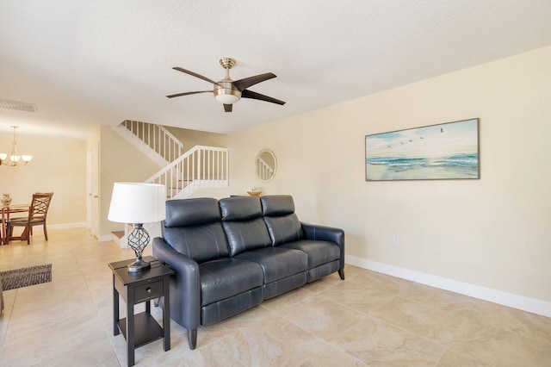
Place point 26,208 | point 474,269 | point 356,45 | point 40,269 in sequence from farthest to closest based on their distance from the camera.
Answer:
point 26,208, point 40,269, point 474,269, point 356,45

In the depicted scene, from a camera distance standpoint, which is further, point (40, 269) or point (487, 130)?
point (40, 269)

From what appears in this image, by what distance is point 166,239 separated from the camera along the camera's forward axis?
253 centimetres

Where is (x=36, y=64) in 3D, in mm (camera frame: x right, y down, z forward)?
(-2422, -1209, 2656)

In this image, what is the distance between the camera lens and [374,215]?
366 centimetres

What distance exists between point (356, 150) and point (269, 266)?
223 cm

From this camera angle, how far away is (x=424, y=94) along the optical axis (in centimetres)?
315

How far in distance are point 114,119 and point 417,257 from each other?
18.0ft

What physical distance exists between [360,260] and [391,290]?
0.84 m

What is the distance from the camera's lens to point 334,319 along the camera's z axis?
93.2 inches

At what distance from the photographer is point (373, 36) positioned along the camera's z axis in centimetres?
219

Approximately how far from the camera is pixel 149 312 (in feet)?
7.57

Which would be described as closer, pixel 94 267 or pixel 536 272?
pixel 536 272

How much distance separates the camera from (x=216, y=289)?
2.12 metres

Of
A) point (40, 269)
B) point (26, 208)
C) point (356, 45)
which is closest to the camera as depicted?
point (356, 45)

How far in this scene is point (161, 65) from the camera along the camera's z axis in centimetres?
271

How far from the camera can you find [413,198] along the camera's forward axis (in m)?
3.28

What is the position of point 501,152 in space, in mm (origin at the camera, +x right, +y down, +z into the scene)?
(2291, -310, 2656)

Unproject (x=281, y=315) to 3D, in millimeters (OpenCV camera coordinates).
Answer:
(60, 1224, 2428)

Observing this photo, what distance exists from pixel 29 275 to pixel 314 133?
451cm

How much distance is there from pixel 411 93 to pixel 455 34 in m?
1.11

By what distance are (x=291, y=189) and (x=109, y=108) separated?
3327 millimetres

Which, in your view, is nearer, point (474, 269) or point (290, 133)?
point (474, 269)
